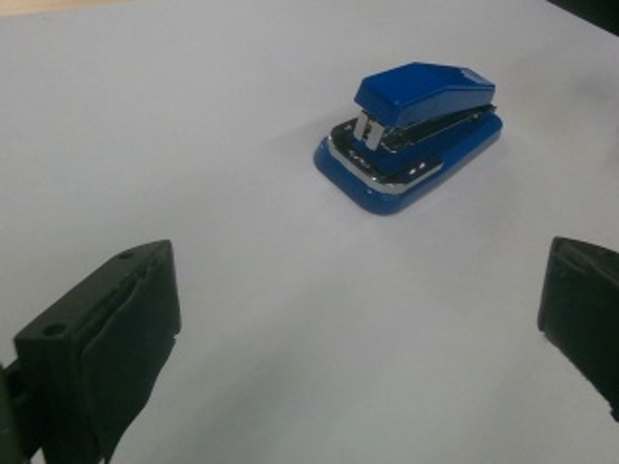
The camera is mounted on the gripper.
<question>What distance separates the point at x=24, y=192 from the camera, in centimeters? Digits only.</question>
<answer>18.4</answer>
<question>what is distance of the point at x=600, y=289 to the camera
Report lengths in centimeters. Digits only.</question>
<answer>7.5</answer>
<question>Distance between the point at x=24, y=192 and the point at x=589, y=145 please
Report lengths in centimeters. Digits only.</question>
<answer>34.9</answer>
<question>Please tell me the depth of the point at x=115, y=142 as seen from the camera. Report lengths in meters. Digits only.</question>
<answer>0.211</answer>
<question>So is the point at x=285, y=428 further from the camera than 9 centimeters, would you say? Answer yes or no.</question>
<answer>yes</answer>
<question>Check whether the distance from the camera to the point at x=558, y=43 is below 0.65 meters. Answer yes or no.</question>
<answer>yes</answer>
